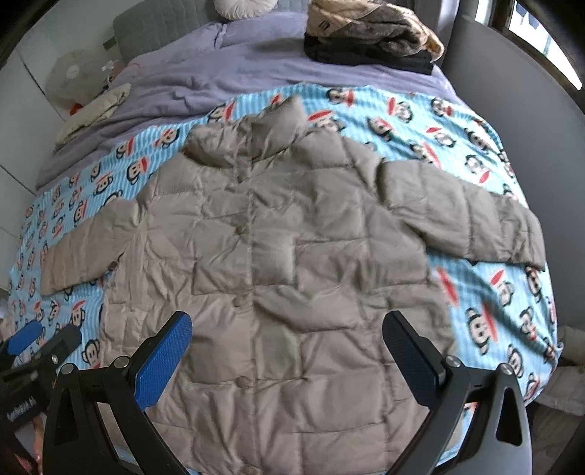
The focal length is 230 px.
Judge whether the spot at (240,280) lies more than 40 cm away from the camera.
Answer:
No.
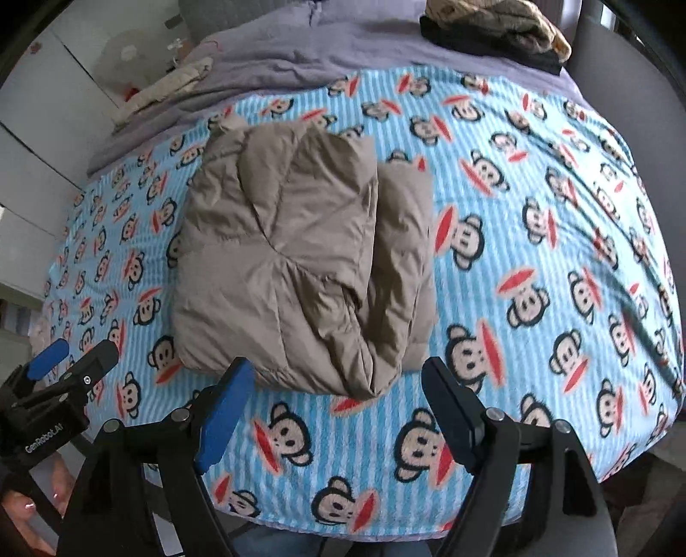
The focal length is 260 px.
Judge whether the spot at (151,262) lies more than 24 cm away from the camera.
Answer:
Yes.
